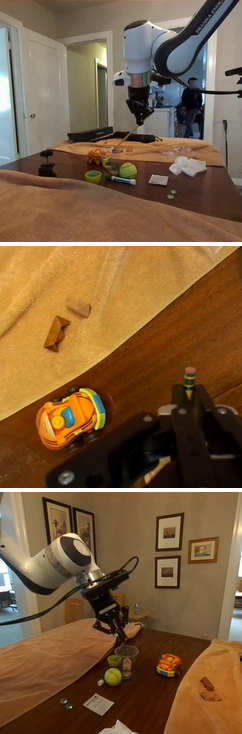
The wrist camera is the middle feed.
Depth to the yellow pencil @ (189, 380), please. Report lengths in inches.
roughly 6.3 in
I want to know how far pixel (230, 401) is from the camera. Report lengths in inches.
roughly 13.4 in
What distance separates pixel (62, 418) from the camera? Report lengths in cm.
roughly 39.7 cm
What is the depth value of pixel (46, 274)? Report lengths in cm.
roughly 47.7 cm
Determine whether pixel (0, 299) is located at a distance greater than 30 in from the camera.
no
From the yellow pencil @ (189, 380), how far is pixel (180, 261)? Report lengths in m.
roughly 0.284 m
